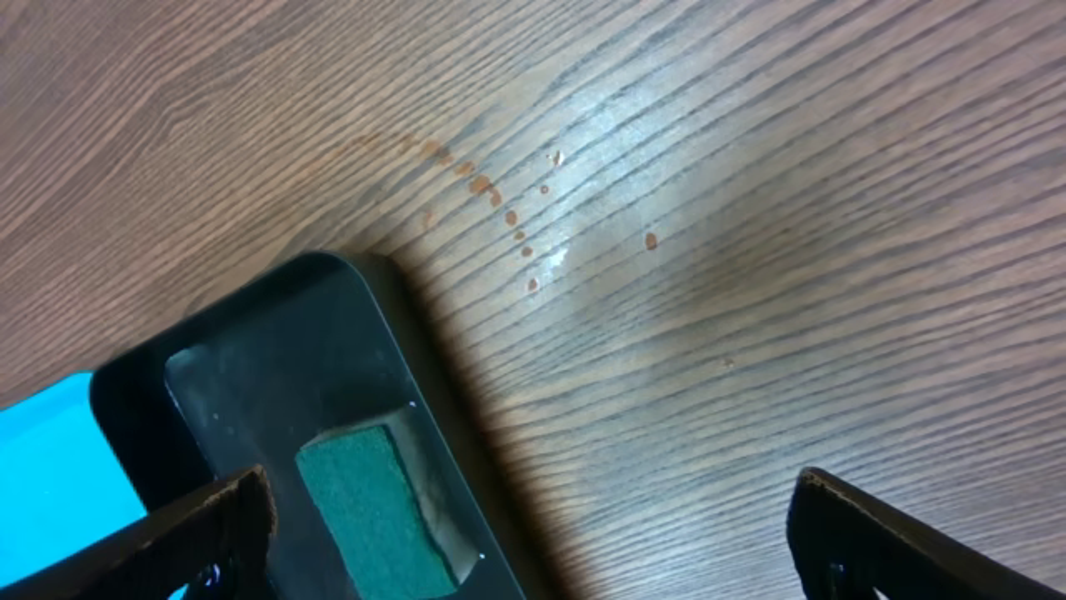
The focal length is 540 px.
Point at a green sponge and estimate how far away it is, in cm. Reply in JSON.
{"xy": [372, 505], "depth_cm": 26.1}
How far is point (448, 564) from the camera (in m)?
0.260
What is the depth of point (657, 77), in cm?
21.8
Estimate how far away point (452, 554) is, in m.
0.264
